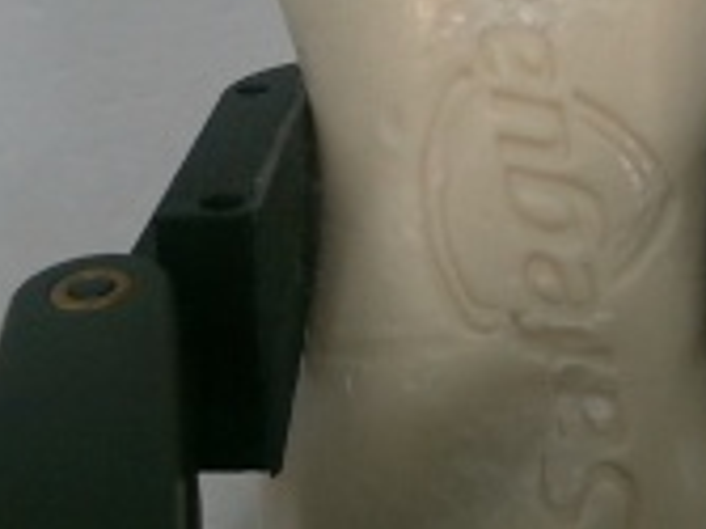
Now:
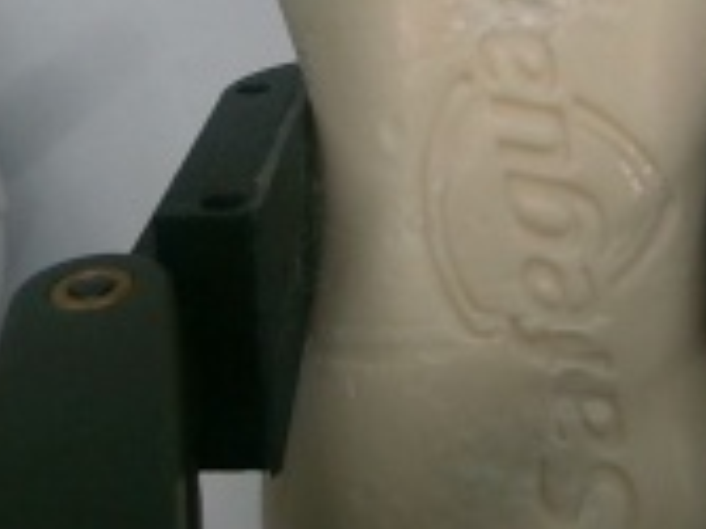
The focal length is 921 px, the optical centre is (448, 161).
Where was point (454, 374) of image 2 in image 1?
moved
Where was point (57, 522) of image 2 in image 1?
on the gripper
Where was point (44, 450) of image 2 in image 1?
on the gripper
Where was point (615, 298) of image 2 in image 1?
moved
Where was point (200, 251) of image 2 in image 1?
on the gripper
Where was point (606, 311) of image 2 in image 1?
moved
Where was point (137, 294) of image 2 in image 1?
on the gripper
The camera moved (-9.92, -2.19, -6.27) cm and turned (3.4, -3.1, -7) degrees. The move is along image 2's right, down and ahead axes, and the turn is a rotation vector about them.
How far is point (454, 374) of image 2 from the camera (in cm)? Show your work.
Match in image 1: it moved, so can't triangulate
Estimated depth ≈ 8.8 cm
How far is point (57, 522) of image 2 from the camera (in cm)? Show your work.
Match in image 1: it moves with the camera, so can't triangulate
Estimated depth ≈ 5.3 cm
